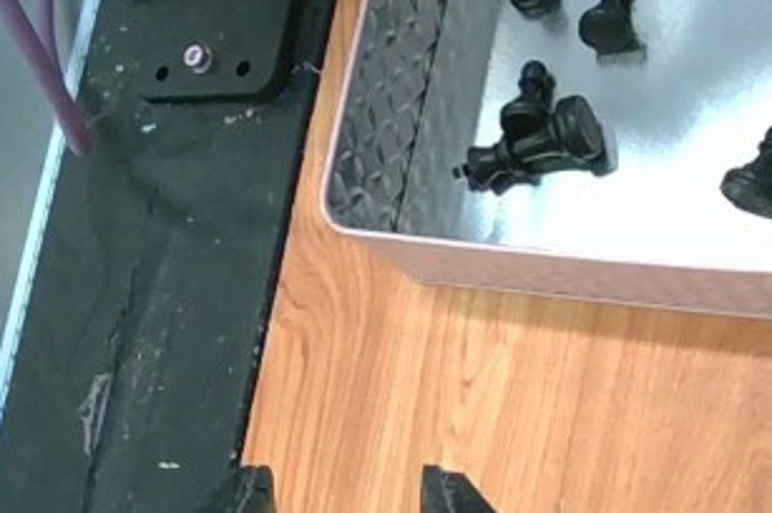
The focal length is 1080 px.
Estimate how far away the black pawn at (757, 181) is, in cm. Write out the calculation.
Real size ≈ 2.4 cm
Edges: (752, 213), (767, 129)
Size in the image = √((767 - 752)² + (213 - 129)²) = 85 px
Distance = focal length · real size / size in the image = 1080 · 2.4 / 85 = 30.5 cm
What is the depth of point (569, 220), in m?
0.328
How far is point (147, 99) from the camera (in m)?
0.430
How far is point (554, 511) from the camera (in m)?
0.315
